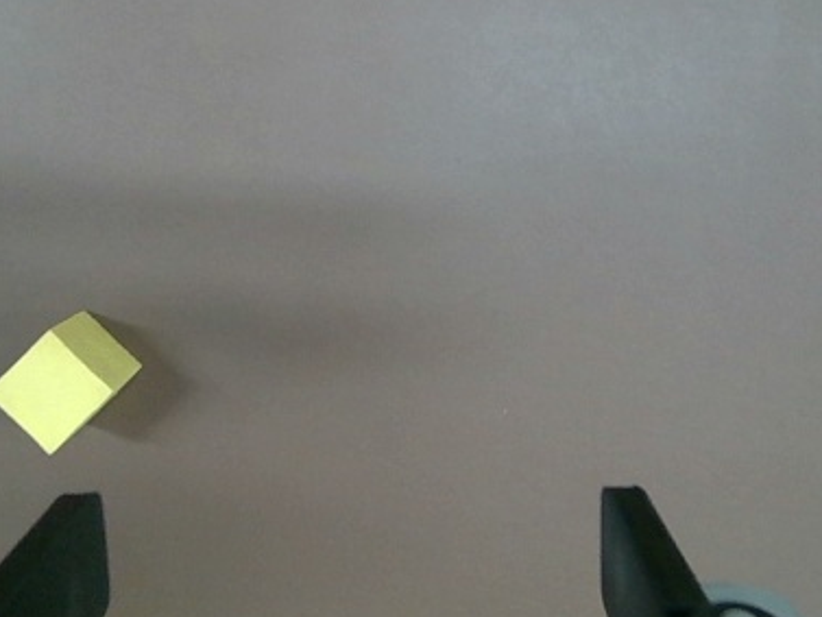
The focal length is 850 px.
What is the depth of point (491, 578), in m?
0.616
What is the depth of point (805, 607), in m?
0.609
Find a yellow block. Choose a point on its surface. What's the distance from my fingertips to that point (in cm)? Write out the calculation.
Where the fingertips would meet: at (355, 500), depth: about 16.4 cm
Yellow block: at (73, 369), depth: about 55.2 cm
Forward = object depth - fingertip depth = 55.2 - 16.4 = 38.8 cm
Right of the fingertips: about -21.1 cm
Down from the fingertips: about 5.6 cm
Straight-line distance = sqrt(forward^2 + right^2 + down^2) = sqrt(38.8^2 + (-21.1)^2 + 5.6^2) = 44.5 cm
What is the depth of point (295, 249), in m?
0.600
